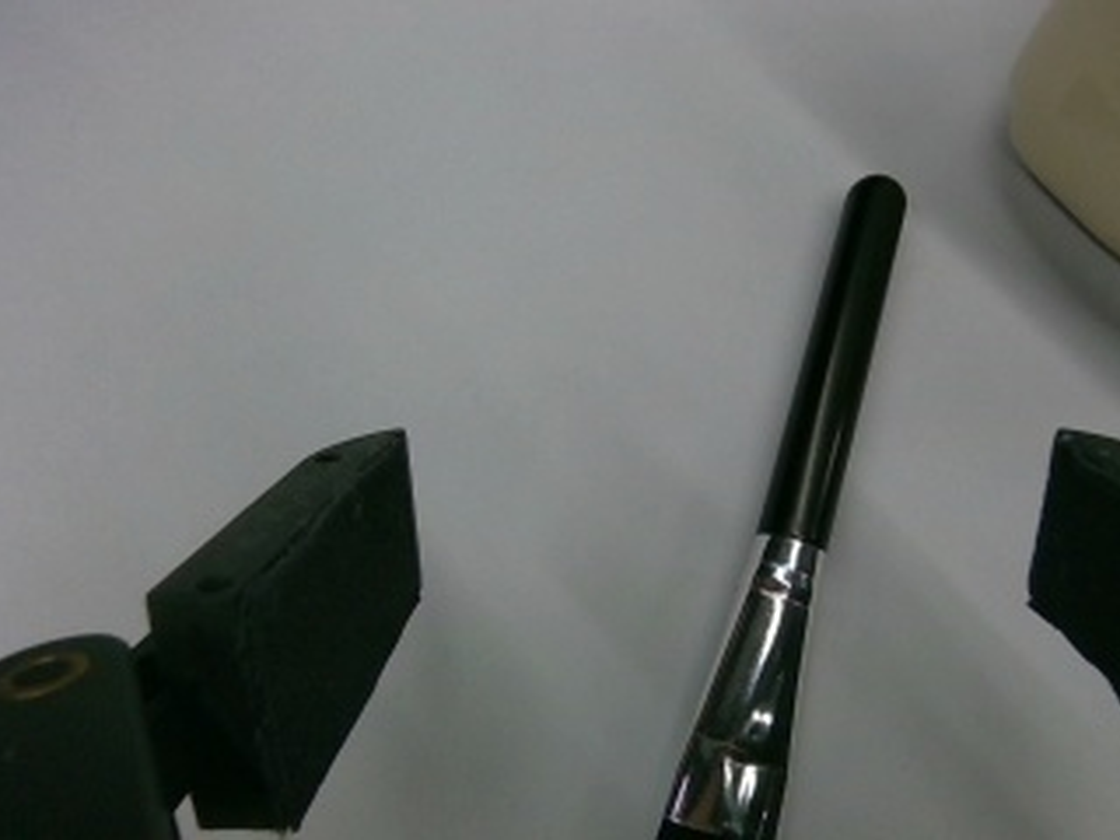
Prompt: Suppose the image is cut in two down the middle and only the right piece is saved. Is the slim black brush handle seen at [799, 509] in the saved piece?
(A) yes (B) no
Response: (A) yes

Prompt: Is a leftward sweep from the image centre the one that risks meeting the slim black brush handle seen at [799, 509]?
(A) yes (B) no
Response: (B) no

